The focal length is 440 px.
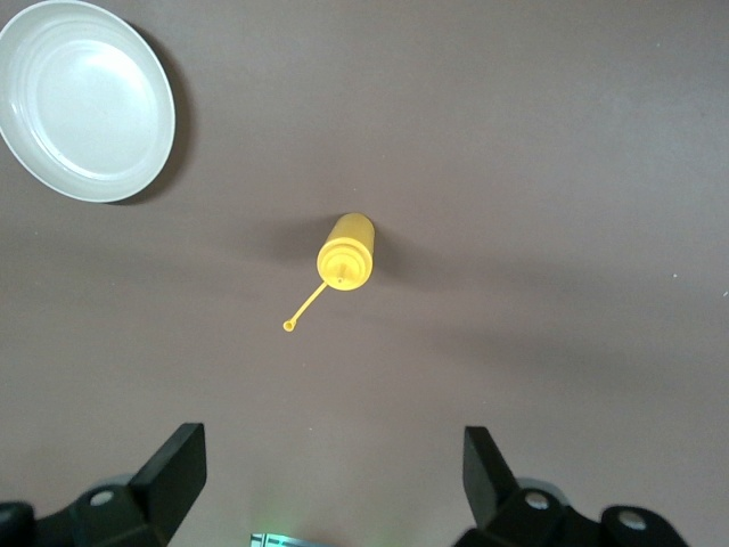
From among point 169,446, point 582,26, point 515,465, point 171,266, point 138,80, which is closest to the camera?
point 169,446

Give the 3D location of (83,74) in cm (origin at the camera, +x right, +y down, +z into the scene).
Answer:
(-30.6, -21.6, 47.1)

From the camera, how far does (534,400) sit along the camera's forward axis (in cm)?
55.2

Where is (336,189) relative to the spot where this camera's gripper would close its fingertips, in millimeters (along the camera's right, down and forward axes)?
(-23, -155, 329)

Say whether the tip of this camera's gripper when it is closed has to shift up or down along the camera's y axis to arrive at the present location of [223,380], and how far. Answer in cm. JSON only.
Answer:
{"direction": "down", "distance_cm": 7.7}

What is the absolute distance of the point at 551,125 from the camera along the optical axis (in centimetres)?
45.9

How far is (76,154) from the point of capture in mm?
496

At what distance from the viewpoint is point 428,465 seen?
1.939ft

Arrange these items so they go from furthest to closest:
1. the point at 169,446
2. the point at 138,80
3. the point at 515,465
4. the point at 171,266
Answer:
the point at 515,465 > the point at 171,266 > the point at 138,80 > the point at 169,446

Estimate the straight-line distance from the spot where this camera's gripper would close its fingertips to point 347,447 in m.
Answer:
0.461

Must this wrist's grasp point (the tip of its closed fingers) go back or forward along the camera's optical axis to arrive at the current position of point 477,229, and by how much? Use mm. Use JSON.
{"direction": "forward", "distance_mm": 330}

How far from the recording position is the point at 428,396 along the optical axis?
0.560 meters

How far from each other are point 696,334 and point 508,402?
232mm

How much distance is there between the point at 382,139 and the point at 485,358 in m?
0.287

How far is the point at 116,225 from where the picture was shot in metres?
0.523

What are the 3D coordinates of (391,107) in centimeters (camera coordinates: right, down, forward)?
(2.5, -17.7, 46.5)

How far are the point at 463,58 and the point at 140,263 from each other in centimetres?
43.6

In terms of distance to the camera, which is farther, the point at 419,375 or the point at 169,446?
the point at 419,375

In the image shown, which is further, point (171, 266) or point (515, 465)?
point (515, 465)

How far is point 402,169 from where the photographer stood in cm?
48.1

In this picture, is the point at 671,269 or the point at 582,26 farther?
the point at 671,269

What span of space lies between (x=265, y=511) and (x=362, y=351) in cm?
29.6

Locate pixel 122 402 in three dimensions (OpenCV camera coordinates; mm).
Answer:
(-332, 173, 594)

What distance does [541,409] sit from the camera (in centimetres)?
55.6

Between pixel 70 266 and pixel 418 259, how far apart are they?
429mm

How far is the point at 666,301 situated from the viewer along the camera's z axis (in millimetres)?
505

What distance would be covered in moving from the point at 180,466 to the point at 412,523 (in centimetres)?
58.7
